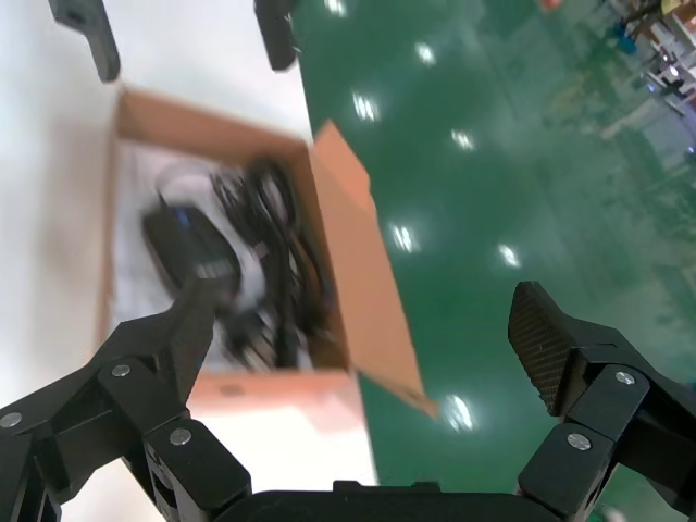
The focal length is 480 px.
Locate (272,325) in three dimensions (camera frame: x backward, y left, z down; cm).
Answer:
(-39.8, 6.4, 5.5)

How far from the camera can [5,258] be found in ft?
1.05

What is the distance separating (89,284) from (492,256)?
6.104 feet

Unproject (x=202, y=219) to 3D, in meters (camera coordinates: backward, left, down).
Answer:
(-0.396, 0.122, -0.035)

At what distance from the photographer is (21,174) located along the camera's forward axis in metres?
0.35

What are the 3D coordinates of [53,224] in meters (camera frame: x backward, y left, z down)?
(-0.347, 0.220, -0.027)

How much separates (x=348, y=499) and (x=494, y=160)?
8.176 feet

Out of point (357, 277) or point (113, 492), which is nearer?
point (113, 492)

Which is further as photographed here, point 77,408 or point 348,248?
point 348,248

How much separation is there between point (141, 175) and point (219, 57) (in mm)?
192

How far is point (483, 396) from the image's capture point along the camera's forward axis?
163.4cm

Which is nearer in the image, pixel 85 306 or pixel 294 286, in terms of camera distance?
pixel 85 306

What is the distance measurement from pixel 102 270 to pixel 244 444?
168 millimetres

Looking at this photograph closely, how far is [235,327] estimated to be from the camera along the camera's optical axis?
0.38 meters

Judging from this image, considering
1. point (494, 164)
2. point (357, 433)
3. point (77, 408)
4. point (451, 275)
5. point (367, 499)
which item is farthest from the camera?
point (494, 164)

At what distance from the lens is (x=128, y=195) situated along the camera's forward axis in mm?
386

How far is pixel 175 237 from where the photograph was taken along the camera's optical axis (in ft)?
1.22

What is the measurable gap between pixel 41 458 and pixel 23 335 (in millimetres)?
273

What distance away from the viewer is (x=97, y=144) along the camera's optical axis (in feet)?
1.29

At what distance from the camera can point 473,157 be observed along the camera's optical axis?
2.30m

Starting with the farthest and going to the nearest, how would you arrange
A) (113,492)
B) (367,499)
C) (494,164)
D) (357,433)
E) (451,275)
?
(494,164) → (451,275) → (357,433) → (113,492) → (367,499)

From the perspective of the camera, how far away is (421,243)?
1.84 m

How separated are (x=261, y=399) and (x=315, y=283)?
11.4 cm
